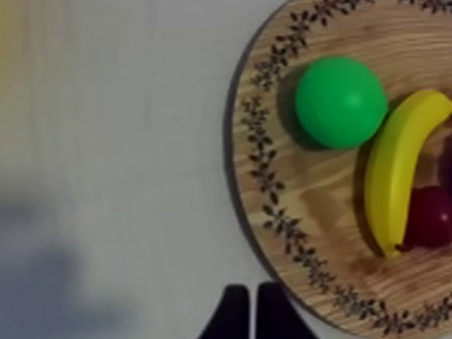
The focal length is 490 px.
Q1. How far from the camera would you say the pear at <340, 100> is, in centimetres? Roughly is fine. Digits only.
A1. 34

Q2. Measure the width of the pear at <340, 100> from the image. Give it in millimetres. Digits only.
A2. 69

